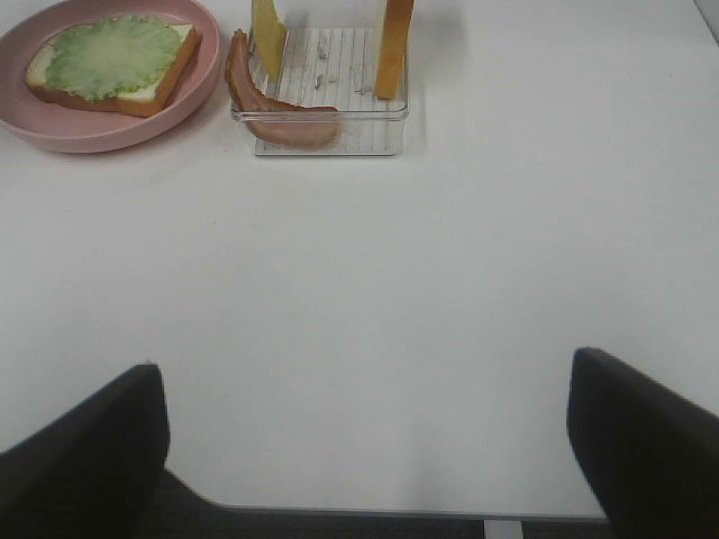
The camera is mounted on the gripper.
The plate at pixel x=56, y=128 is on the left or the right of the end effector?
left
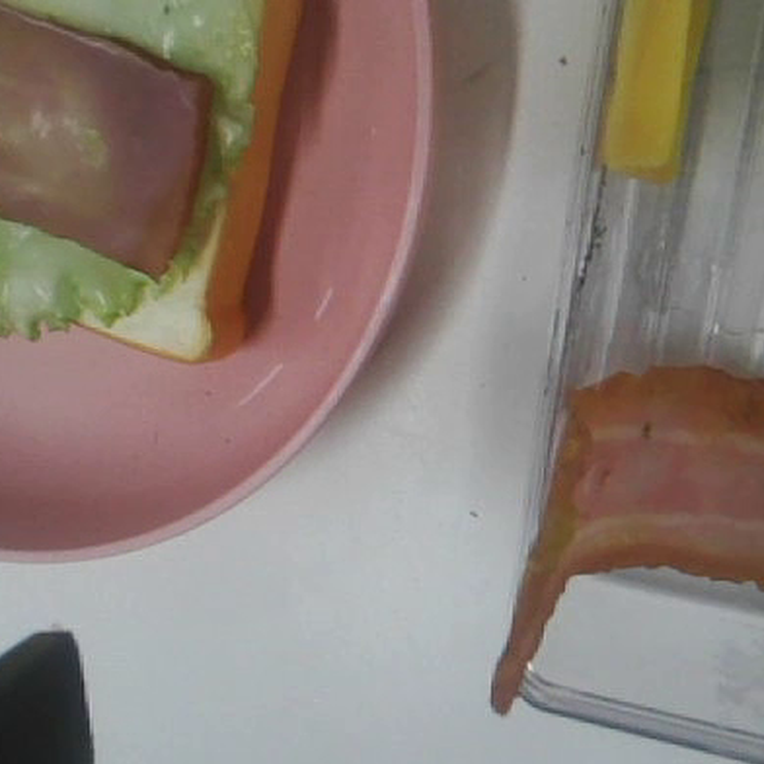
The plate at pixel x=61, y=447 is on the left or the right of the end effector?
left
